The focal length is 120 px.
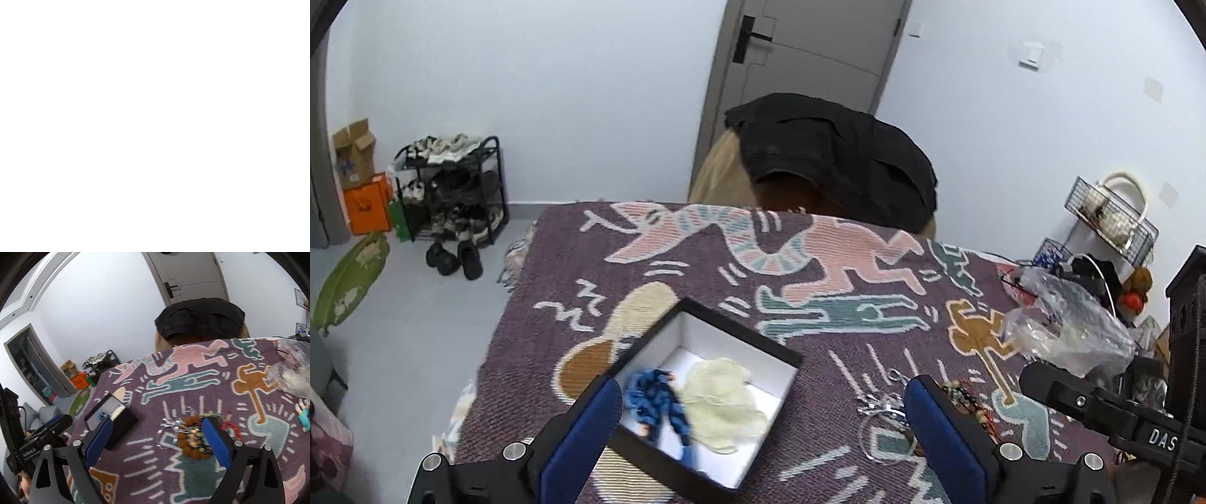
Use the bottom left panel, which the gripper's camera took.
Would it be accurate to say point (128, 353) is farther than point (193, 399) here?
Yes

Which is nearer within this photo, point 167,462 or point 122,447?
point 167,462

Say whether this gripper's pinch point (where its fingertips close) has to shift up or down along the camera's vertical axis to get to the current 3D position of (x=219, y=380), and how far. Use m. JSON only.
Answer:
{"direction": "up", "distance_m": 0.051}

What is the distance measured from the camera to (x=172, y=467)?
0.185m

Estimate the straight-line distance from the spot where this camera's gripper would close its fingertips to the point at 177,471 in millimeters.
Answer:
135

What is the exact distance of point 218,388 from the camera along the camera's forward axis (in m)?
0.276

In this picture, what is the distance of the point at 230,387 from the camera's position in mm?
263

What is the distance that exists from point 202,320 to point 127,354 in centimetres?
155.6

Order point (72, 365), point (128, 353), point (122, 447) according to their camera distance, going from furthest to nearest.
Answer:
point (72, 365) > point (128, 353) > point (122, 447)

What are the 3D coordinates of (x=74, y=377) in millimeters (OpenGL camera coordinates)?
(-1795, 181, -2140)

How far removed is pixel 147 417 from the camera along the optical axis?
0.295 meters

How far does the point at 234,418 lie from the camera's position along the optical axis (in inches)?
8.05

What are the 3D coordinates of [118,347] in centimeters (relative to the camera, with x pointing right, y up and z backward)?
(-62.1, 61.1, -179.8)

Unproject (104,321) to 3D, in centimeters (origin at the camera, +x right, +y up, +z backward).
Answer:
(-77.4, 96.2, -147.3)

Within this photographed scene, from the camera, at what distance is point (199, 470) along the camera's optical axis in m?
0.163

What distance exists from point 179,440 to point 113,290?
5.858 feet

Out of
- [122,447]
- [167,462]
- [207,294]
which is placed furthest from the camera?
[207,294]

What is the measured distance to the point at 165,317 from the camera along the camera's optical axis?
22.33 inches

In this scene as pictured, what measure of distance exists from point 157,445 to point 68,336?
2.381 metres

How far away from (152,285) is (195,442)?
1.655m

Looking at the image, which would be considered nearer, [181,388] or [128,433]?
[128,433]

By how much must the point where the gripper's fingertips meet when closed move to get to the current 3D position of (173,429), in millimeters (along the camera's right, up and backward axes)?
(35, -59, -117)

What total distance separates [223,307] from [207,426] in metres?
0.614

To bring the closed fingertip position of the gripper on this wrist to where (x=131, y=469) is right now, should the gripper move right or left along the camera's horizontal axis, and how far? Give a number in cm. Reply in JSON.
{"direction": "left", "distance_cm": 5.5}

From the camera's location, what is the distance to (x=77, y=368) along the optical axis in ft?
7.038

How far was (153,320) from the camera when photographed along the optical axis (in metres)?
1.471

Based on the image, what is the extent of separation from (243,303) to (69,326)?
2575 millimetres
